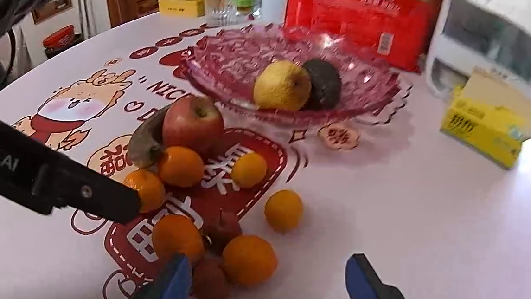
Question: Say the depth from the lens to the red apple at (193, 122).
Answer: 26.5 centimeters

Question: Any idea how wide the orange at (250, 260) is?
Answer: 3.9 centimeters

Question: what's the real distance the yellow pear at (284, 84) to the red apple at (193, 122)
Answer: 10.8 centimeters

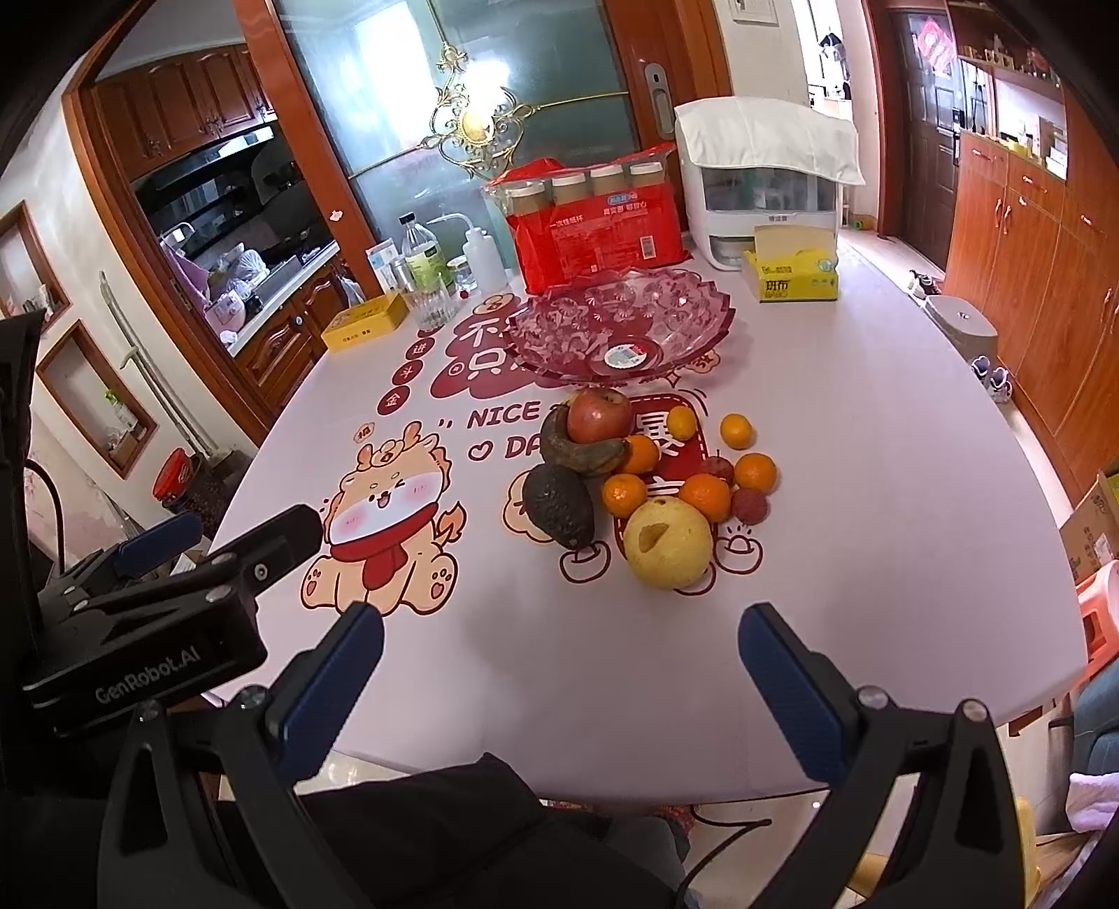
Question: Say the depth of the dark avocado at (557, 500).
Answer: 35.9 centimeters

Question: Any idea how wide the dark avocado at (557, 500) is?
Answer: 5.6 centimeters

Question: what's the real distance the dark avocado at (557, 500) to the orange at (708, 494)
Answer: 12.6 centimeters

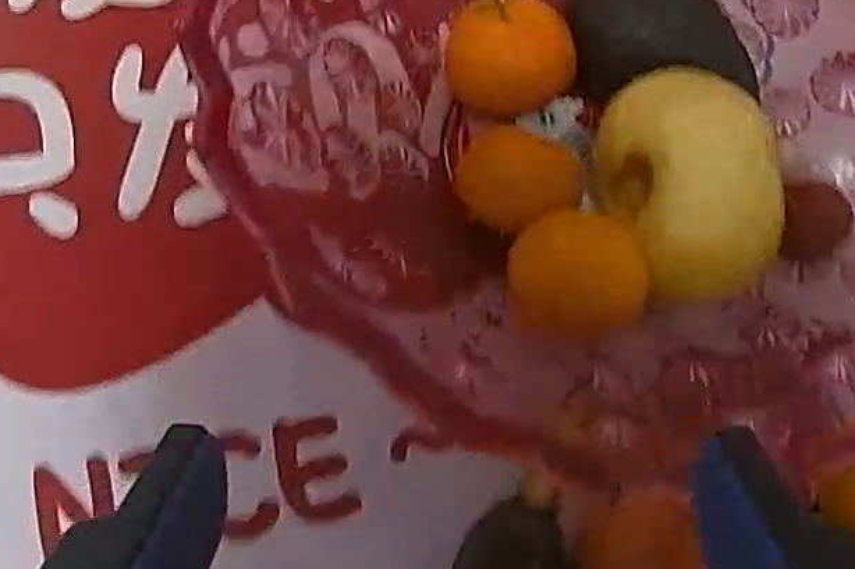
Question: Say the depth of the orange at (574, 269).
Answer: 23.4 centimeters

